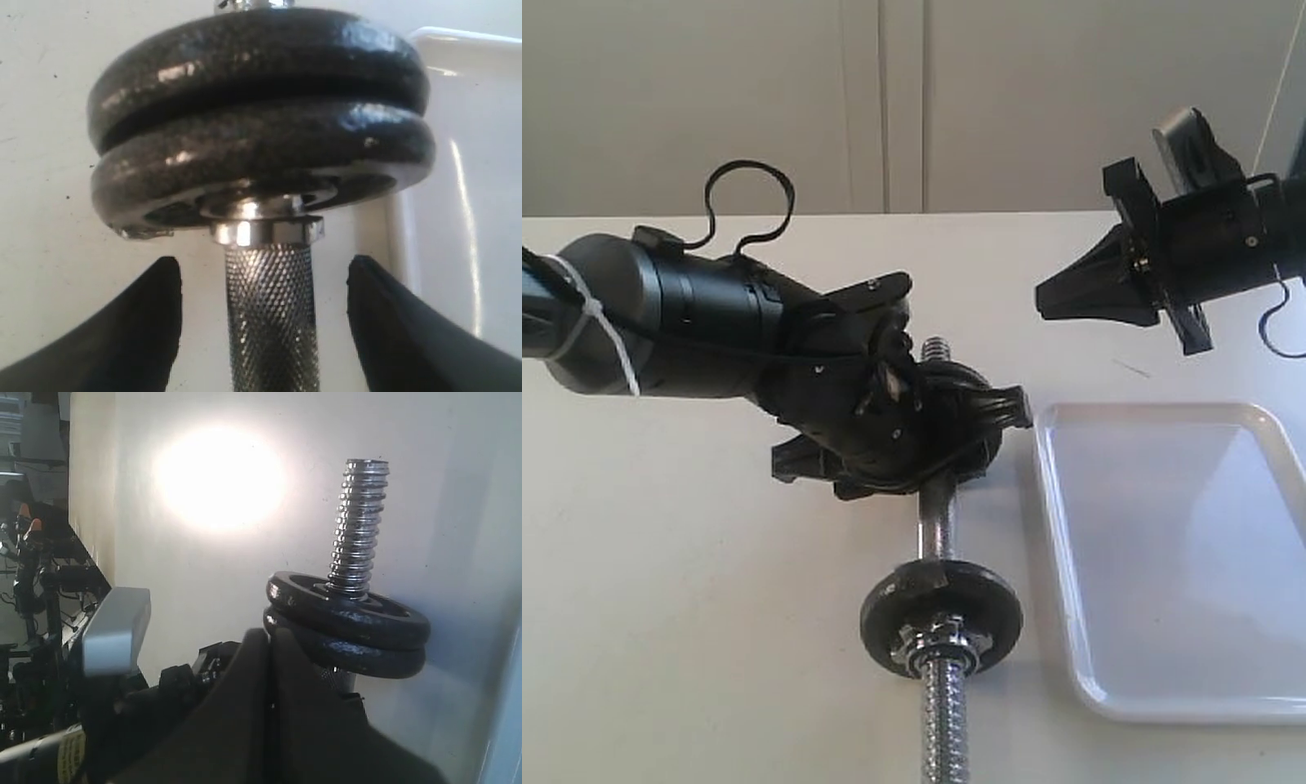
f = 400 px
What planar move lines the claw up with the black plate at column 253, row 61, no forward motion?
Shift 0.3 cm left and 6.6 cm up.
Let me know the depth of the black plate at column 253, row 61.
Looks like 6.7 cm.
